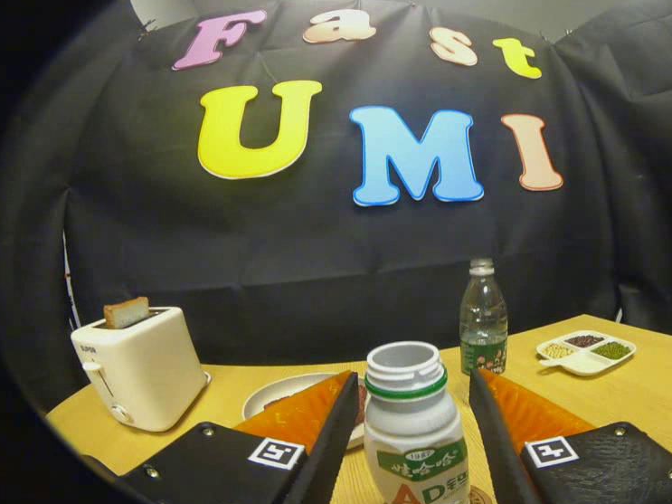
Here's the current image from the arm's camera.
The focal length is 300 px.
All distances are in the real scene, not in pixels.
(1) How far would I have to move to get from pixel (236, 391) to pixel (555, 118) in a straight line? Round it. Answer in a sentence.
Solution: They're about 116 cm apart.
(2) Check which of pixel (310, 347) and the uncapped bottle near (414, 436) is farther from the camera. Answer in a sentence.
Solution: Pixel (310, 347) sits farther back.
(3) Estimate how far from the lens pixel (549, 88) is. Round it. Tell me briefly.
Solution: 69 cm.
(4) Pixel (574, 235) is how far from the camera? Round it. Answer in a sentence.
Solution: Pixel (574, 235) sits about 66 cm away.
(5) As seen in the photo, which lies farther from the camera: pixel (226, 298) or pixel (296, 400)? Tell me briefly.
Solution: Looks like pixel (226, 298).
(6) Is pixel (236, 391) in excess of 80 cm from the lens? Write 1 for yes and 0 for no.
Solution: 0
